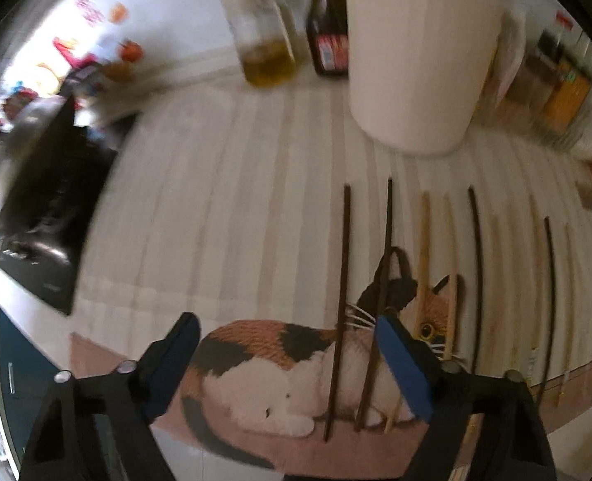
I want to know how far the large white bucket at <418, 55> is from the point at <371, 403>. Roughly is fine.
299 mm
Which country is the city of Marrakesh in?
Morocco
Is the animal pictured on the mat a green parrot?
No, it's a cat with orange, black and white fur.
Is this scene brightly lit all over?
No, most of it is rather dim.
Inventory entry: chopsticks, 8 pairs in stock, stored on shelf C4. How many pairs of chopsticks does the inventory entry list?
The entry lists 8 pairs of chopsticks in stock.
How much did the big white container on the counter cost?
The photo can't tell us that.
